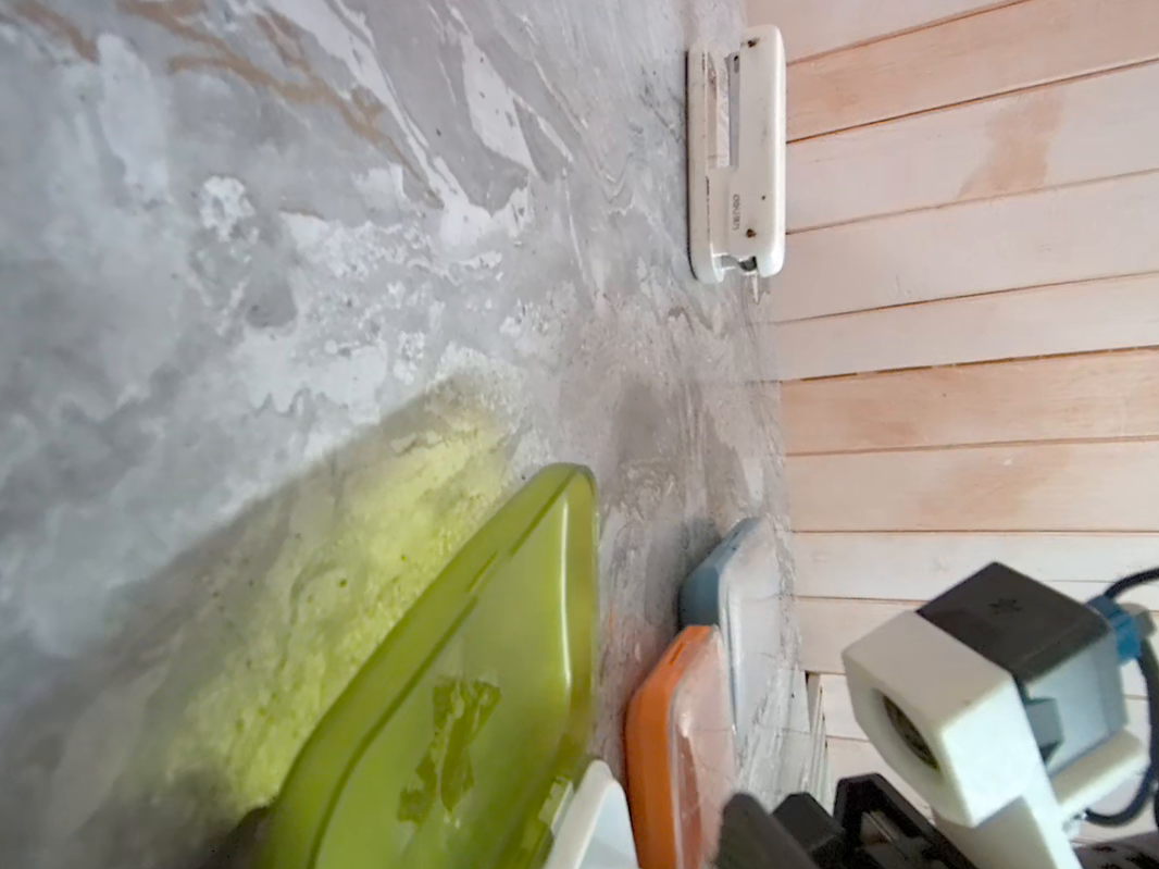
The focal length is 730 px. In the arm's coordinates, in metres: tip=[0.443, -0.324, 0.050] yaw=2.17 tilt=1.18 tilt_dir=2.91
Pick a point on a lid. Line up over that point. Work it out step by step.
Lid: pixel (438, 765)
Where the gripper would land: (345, 800)
Error right in the image: about 0.024 m
Error up in the image: about 0.000 m
Image right, in the arm's axes = (cos(yaw), sin(yaw)) = (cos(2.17), sin(2.17)) = (-0.564, 0.826)
Image up, in the arm's axes = (-sin(yaw), cos(yaw)) = (-0.826, -0.564)
Move = error right * image right + error up * image up = 0.024 * (-0.564, 0.826) + 0.000 * (-0.826, -0.564) = (-0.014, 0.020) m
Goal = tip + move = (0.443, -0.324) + (-0.014, 0.020) = (0.429, -0.304) m
Length of the move = sqrt((-0.014)^2 + 0.020^2) = 0.024 m
Lined up before moving (within 0.02 m)? 0.024 >= 0.02, so no
